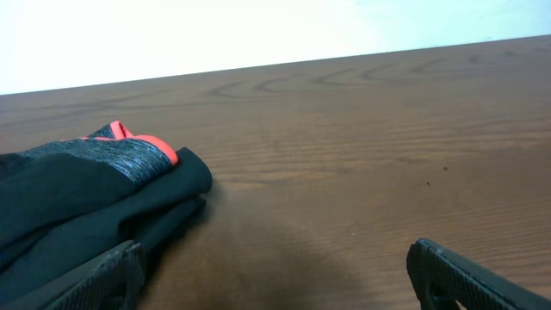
Measured sideways from the fingers, the position of the clothes at (86,194) is 133 mm left.
Only counting the approach direction, the clothes at (86,194) is forward of the fingertip plane by 91 mm.
